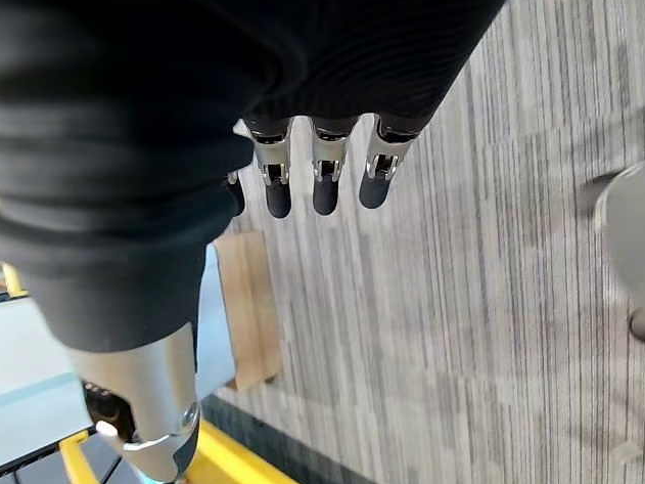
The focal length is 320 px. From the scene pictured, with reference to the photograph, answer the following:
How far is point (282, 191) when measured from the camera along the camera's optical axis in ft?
0.577

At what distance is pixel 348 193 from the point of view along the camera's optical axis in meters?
0.635

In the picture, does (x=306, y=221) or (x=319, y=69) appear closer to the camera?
(x=319, y=69)

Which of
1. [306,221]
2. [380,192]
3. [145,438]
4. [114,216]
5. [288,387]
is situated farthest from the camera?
[288,387]

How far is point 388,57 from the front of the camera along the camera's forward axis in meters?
0.069

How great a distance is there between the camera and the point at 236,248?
28.89 inches

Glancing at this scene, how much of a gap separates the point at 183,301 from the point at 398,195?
53.9cm

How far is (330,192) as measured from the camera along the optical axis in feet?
0.600

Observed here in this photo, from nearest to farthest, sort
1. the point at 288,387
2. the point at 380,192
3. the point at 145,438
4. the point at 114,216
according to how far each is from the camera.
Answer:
the point at 114,216
the point at 145,438
the point at 380,192
the point at 288,387

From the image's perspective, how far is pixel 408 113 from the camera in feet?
0.316

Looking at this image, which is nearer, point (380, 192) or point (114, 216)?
point (114, 216)

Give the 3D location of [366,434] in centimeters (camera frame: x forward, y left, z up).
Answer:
(73.1, -10.1, -44.3)

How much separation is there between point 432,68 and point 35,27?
0.232ft

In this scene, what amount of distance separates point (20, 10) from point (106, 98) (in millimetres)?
12

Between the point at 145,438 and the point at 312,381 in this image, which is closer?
the point at 145,438

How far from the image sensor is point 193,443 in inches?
3.30

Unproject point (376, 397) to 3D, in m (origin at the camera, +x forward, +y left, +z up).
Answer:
(0.694, -0.117, -0.338)

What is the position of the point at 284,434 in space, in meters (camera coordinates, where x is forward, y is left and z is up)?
(0.922, 0.111, -0.565)

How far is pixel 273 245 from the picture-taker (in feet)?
2.589

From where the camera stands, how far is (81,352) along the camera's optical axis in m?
0.059

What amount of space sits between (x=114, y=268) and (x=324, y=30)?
5.4cm

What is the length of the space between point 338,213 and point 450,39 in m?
0.591

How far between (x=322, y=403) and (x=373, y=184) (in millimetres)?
770
